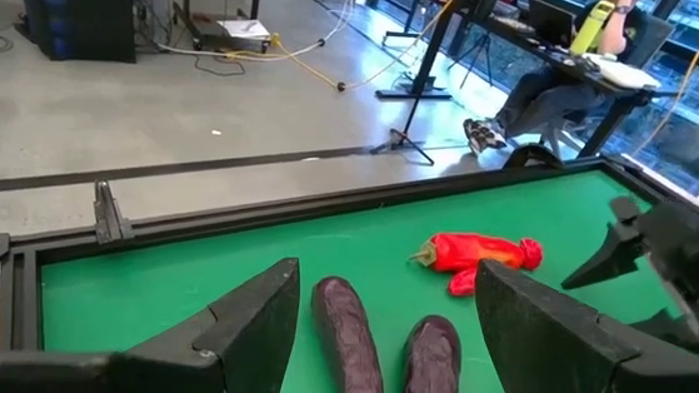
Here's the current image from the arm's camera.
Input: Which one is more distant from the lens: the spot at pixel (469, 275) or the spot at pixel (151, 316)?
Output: the spot at pixel (469, 275)
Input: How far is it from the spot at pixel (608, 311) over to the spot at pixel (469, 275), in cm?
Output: 17.0 cm
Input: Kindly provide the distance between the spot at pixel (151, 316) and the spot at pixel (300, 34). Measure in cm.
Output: 324.7 cm
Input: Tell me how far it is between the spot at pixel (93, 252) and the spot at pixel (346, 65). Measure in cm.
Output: 285.6 cm
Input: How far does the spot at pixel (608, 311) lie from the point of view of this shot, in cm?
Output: 42.7 cm
